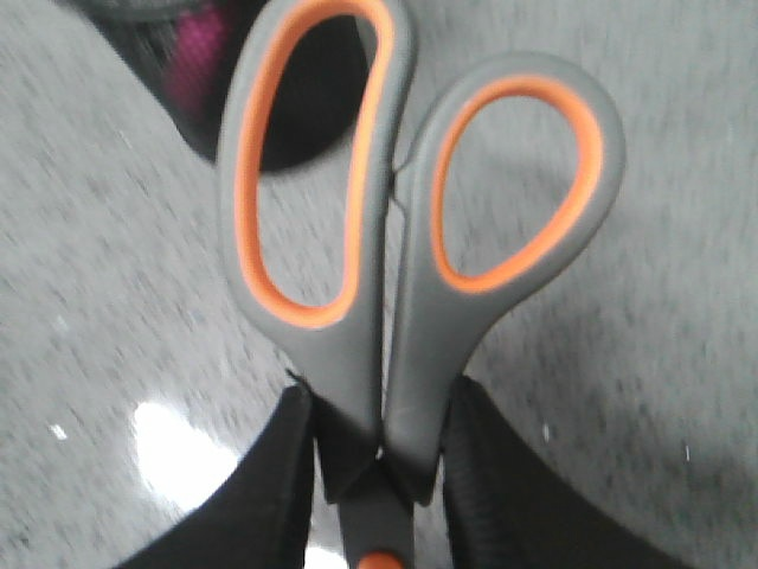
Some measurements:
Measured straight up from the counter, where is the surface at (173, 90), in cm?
4.1
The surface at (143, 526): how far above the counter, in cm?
0.0
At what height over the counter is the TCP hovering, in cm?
8.6
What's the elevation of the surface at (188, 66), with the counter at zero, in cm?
5.4
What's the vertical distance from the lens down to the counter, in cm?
20.7
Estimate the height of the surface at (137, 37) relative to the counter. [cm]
6.6
